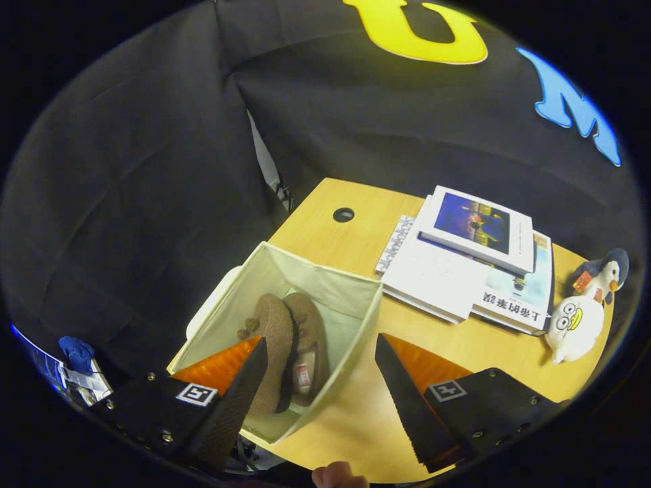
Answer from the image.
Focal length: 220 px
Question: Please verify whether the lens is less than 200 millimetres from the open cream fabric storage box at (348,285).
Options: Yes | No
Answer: No

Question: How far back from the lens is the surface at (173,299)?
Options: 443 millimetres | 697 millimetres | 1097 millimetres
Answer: 697 millimetres

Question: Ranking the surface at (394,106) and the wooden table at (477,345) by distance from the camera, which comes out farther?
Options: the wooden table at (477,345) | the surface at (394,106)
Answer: the surface at (394,106)

